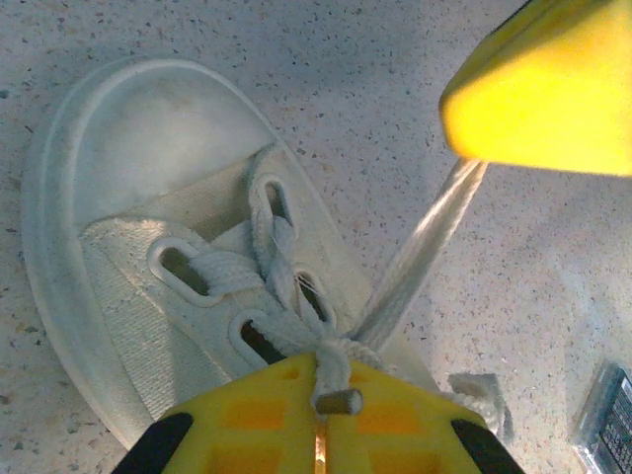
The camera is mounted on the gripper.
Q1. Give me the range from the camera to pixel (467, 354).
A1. about 8.8 inches

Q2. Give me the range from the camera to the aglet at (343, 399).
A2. about 2.5 inches

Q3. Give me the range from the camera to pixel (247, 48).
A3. about 7.8 inches

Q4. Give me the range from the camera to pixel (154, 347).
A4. about 4.0 inches

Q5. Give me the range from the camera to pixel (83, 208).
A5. about 4.0 inches

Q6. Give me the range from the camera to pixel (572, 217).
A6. about 12.9 inches

